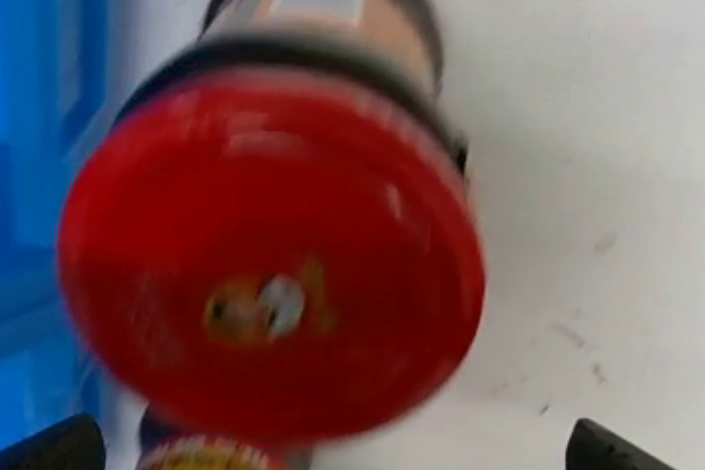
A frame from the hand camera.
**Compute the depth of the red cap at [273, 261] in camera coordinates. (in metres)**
Its depth is about 0.115 m.

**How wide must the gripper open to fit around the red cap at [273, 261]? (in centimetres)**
About 6.2 cm.

